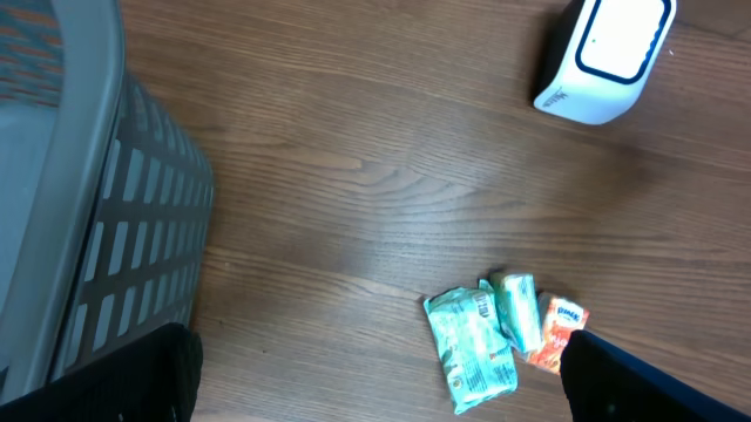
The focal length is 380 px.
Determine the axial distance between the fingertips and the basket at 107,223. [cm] About 7.6 cm
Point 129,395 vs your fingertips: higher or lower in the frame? Lower
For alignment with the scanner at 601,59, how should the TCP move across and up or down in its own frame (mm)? 217 mm right / 44 mm up
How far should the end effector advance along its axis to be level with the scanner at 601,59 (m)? About 0.325 m
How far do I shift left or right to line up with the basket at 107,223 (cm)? 11.8 cm left
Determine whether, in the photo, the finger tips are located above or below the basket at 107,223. Below
